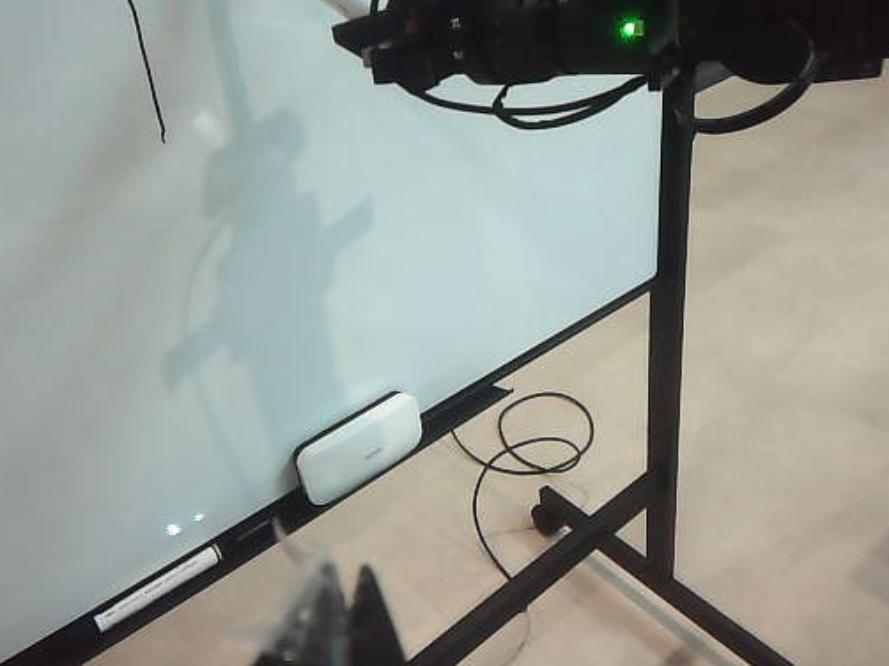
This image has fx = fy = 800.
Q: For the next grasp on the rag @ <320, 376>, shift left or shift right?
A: No rag visible
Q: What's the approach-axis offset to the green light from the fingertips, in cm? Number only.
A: 32.0
